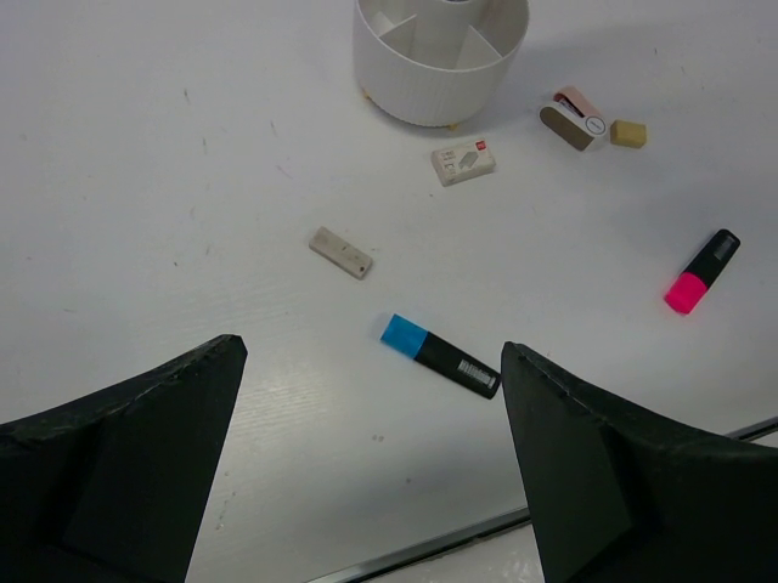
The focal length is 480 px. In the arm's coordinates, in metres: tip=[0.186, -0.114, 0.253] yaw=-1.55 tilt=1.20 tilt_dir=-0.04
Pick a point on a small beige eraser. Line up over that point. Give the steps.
Small beige eraser: at (338, 252)
Going straight down, the gripper lands at: (338, 412)
Error right in the picture: about -0.006 m
Error up in the picture: about 0.133 m
Picture right, in the arm's axes = (cos(yaw), sin(yaw)) = (cos(-1.55), sin(-1.55)) = (0.021, -1.000)
Picture up, in the arm's axes = (-sin(yaw), cos(yaw)) = (1.000, 0.021)
Move = error right * picture right + error up * picture up = -0.006 * (0.021, -1.000) + 0.133 * (1.000, 0.021) = (0.133, 0.009) m
Target = tip + move = (0.186, -0.114) + (0.133, 0.009) = (0.319, -0.105) m
Distance to move = sqrt(0.133^2 + 0.009^2) = 0.133 m
Lined up before moving (within 0.02 m)? 0.133 >= 0.02, so no
